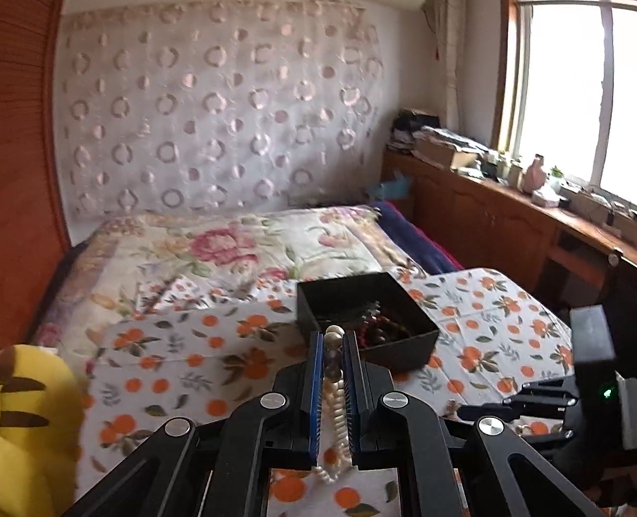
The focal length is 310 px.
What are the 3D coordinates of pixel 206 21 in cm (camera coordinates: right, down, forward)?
(-73.9, -152.4, 145.6)

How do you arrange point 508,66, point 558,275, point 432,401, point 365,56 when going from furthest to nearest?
1. point 365,56
2. point 508,66
3. point 558,275
4. point 432,401

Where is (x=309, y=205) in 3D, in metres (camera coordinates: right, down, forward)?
(-0.068, -0.403, 2.311)

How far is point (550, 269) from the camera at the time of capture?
1.224 m

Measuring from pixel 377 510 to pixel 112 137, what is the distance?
7.310ft

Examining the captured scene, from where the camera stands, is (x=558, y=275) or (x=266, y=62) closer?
(x=558, y=275)

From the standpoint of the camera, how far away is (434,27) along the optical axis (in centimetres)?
185.7

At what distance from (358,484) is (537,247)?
144.0 centimetres

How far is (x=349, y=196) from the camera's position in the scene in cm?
235.3

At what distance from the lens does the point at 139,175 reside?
1.778 m

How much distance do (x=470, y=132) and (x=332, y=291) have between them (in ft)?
7.001

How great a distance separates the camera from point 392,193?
6.507 ft

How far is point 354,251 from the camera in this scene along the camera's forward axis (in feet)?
3.879

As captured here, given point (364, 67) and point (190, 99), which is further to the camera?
point (364, 67)

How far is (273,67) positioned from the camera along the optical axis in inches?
69.32

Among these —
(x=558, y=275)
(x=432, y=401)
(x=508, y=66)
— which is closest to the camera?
(x=432, y=401)

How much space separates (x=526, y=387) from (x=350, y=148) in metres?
2.186

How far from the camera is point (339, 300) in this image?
39.5 centimetres

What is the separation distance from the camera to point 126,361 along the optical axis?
30.4cm

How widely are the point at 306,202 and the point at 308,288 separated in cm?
197.4

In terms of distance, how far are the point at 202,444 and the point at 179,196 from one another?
7.082ft

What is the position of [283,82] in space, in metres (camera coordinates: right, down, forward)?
(-0.246, -1.184, 1.833)

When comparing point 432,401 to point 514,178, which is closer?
point 432,401
